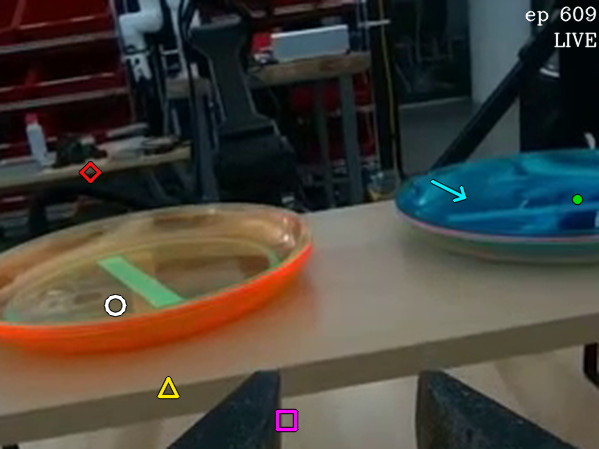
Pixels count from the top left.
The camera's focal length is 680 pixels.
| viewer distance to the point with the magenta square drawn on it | 44.1 cm |
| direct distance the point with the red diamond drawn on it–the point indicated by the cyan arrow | 268.5 cm |
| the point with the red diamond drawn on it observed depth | 286.5 cm |
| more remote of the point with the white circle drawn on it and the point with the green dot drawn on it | the point with the green dot drawn on it |
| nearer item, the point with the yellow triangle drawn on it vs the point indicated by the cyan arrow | the point with the yellow triangle drawn on it |
